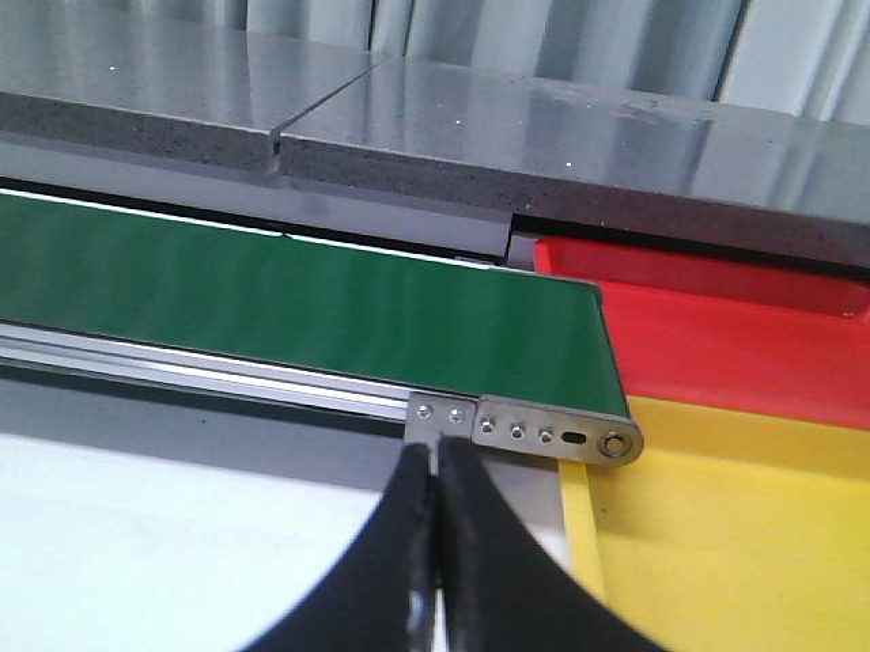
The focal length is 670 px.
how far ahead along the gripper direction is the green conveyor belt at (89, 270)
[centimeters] about 27.1 centimeters
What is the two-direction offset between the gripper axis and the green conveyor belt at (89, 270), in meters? 0.201 meters to the left, 0.044 meters down
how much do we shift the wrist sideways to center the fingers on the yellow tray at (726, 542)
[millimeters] 149 millimeters to the right
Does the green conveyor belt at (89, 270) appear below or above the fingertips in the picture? above
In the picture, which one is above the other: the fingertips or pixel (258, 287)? pixel (258, 287)
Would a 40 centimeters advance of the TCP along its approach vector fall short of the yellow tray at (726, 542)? no
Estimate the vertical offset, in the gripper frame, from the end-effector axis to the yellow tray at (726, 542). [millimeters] 164 millimeters down
